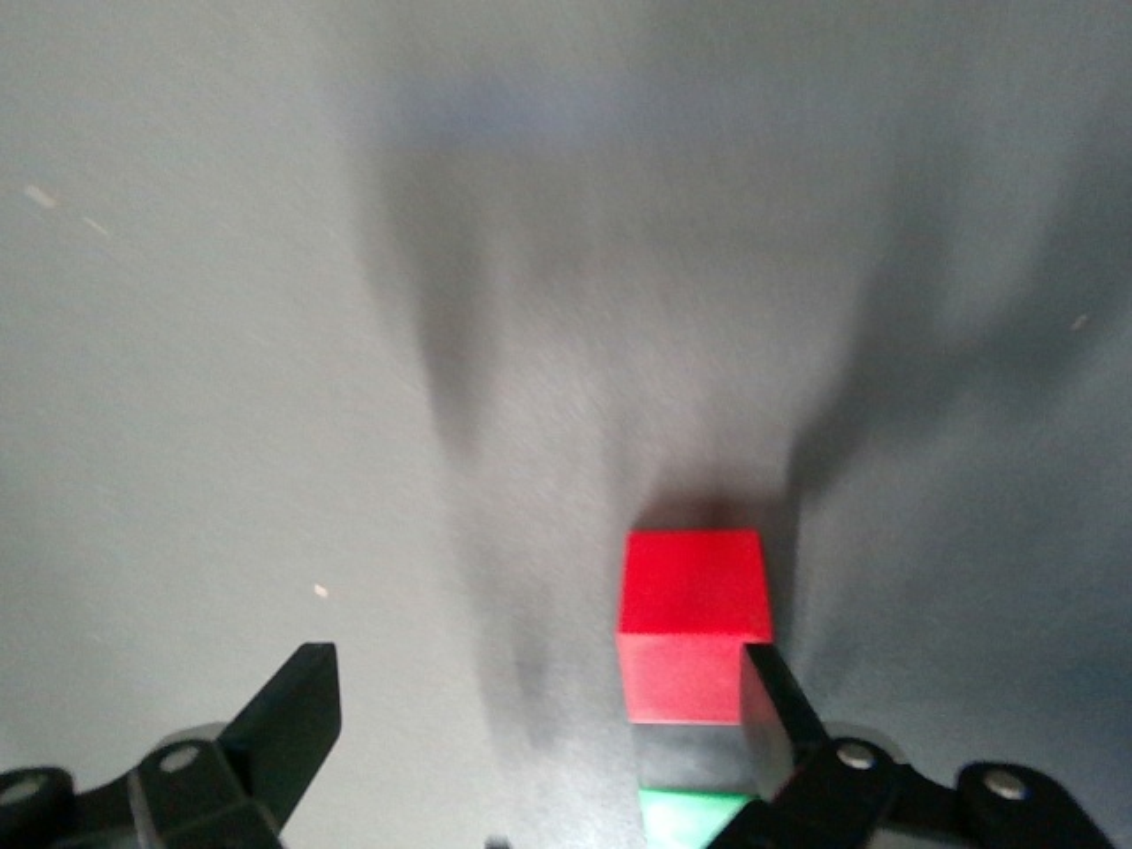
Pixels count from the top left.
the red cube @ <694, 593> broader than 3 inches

No.

